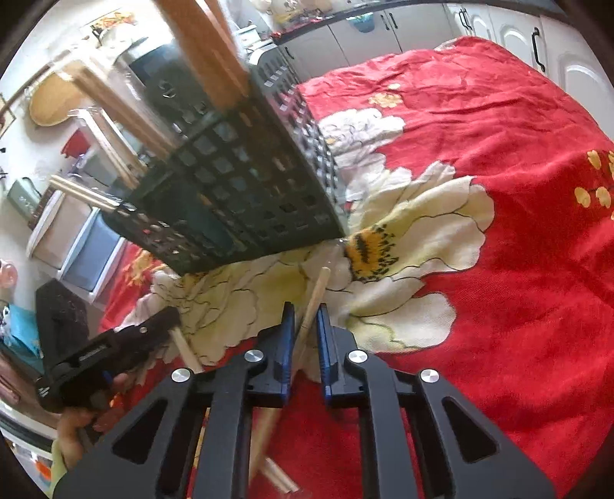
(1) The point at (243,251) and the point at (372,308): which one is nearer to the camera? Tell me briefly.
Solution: The point at (372,308) is closer to the camera.
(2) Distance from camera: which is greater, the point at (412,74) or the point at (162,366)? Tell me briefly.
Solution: The farther one is the point at (412,74).
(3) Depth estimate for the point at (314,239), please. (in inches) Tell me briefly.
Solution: Close to 5.9 inches.
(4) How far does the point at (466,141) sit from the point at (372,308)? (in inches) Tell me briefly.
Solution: About 5.8 inches apart.
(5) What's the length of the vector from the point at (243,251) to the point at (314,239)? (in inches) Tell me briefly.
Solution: Best guess: 2.2 inches.
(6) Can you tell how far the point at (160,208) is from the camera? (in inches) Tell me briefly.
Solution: It's roughly 5.3 inches from the lens.
